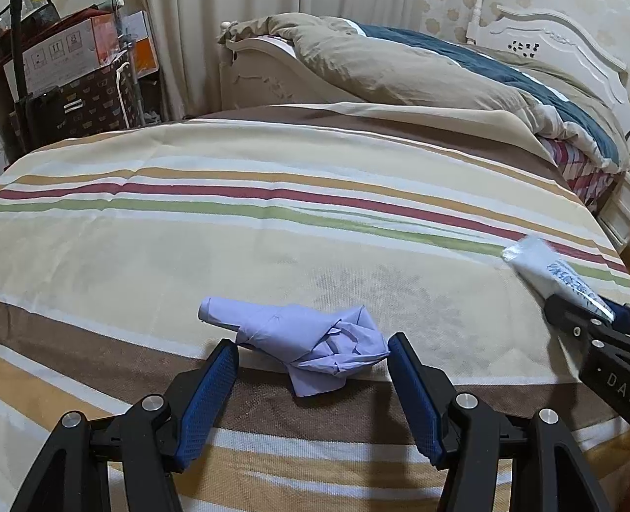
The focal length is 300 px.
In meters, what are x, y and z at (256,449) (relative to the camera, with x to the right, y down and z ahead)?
(-0.022, 0.074, 0.097)

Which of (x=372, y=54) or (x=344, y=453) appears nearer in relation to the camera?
(x=344, y=453)

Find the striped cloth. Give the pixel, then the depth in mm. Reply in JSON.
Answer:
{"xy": [210, 242], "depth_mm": 169}

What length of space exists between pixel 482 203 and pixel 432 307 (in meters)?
0.126

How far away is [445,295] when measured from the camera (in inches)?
6.11

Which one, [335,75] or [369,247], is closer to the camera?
[369,247]

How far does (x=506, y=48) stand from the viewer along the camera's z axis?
61.01 inches

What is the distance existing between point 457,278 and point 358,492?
0.128 meters

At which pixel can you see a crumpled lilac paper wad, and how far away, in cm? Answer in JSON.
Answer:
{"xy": [308, 343], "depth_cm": 10.5}

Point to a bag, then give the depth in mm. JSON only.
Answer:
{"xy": [83, 103], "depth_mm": 619}

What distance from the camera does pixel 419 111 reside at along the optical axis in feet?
0.942

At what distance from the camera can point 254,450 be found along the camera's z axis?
3.81 inches

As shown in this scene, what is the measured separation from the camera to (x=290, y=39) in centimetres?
68.4

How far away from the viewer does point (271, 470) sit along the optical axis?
9.2 cm

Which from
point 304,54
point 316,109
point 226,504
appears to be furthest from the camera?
point 304,54

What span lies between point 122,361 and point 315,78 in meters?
0.618

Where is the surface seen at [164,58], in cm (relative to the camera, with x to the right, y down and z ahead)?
(-82.2, -110.7, 124.9)

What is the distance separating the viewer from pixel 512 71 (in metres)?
1.062

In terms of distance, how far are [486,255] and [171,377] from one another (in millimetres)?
197

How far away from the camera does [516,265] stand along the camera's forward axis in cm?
17.4
